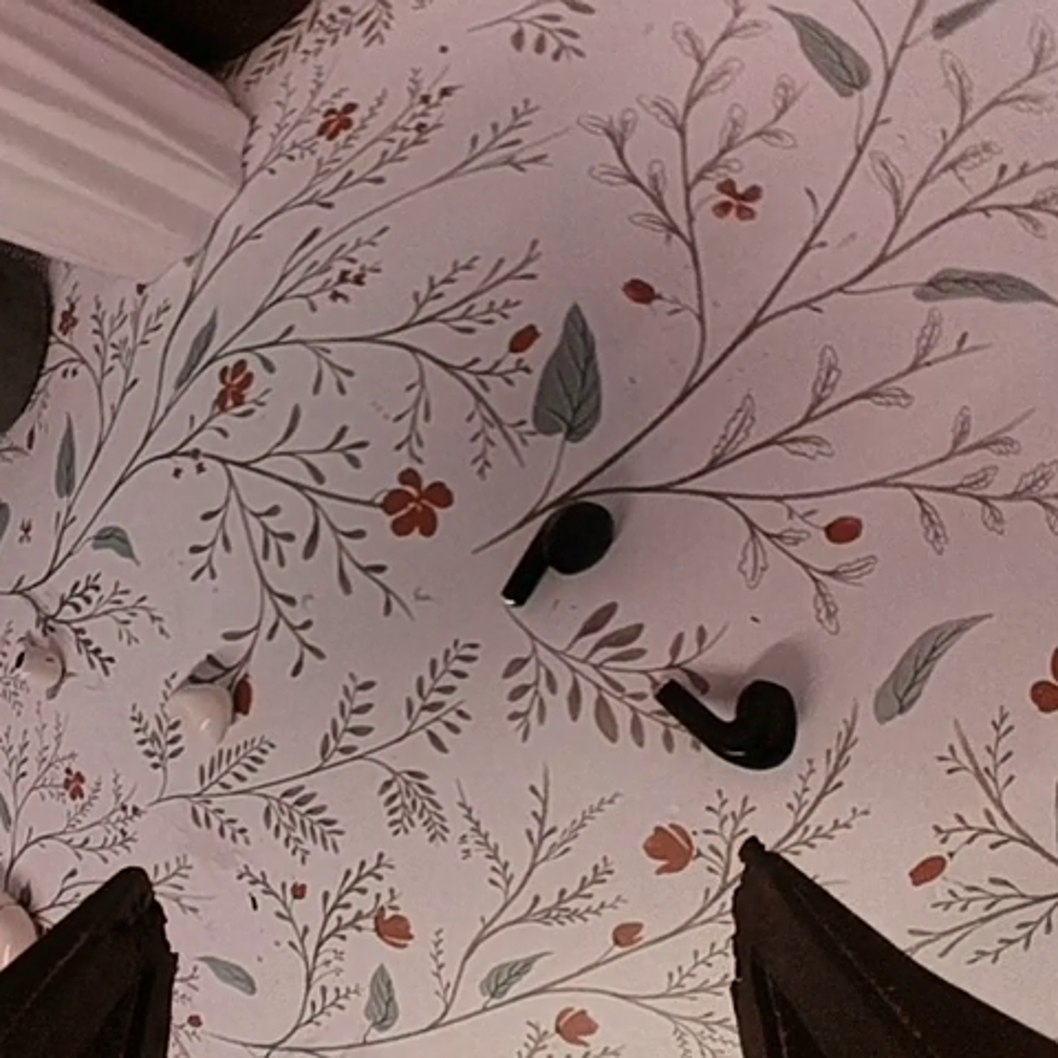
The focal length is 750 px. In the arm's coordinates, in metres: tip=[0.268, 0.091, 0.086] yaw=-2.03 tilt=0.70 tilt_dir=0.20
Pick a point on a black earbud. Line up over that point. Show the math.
Black earbud: pixel (757, 739)
Where the gripper would land: (606, 779)
Offset right in the image ≈ 0.035 m
Offset up in the image ≈ 0.012 m
Image right, in the arm's axes = (cos(yaw), sin(yaw)) = (cos(-2.03), sin(-2.03)) = (-0.443, -0.896)
Image up, in the arm's axes = (-sin(yaw), cos(yaw)) = (0.896, -0.443)
Move = offset right × image right + offset up × image up = 0.035 × (-0.443, -0.896) + 0.012 × (0.896, -0.443) = (-0.005, -0.037) m
New position = tip + move = (0.268, 0.091) + (-0.005, -0.037) = (0.263, 0.054) m
Distance to move = √((-0.005)² + (-0.037)²) = 0.037 m
Lined up to begin with (within 0.02 m)? 0.037 ≥ 0.02, so no
